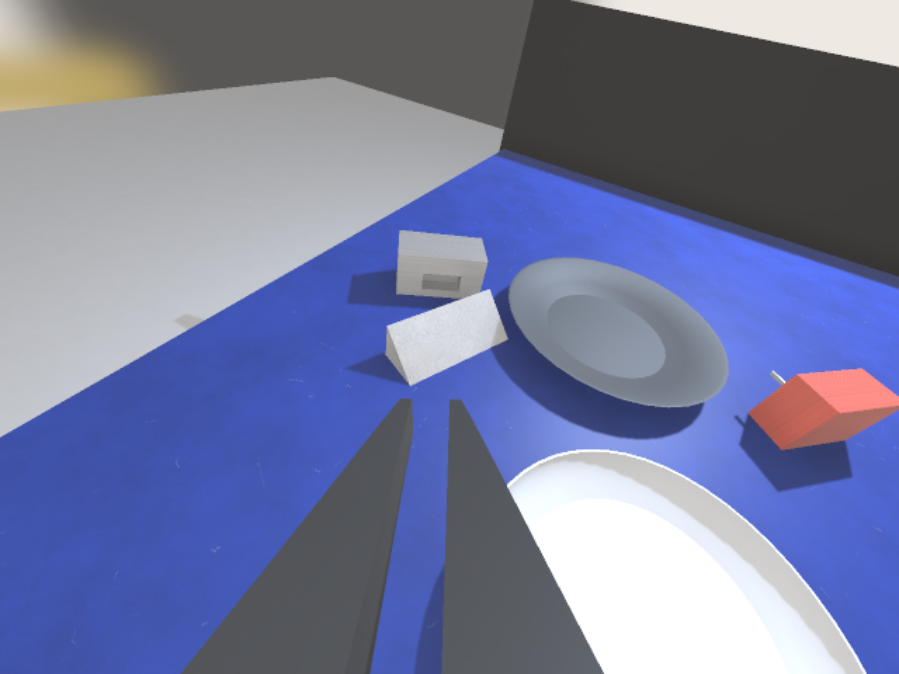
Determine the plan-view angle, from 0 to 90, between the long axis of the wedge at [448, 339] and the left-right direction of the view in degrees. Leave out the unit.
37

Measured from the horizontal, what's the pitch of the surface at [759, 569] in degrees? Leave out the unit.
35

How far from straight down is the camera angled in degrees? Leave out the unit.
47

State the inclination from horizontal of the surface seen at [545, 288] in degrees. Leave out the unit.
25

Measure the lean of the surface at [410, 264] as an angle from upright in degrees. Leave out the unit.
0

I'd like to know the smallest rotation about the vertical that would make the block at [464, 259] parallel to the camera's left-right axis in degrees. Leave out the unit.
4

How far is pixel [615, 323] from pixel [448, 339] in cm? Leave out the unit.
20

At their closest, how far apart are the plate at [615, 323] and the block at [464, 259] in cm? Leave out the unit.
3

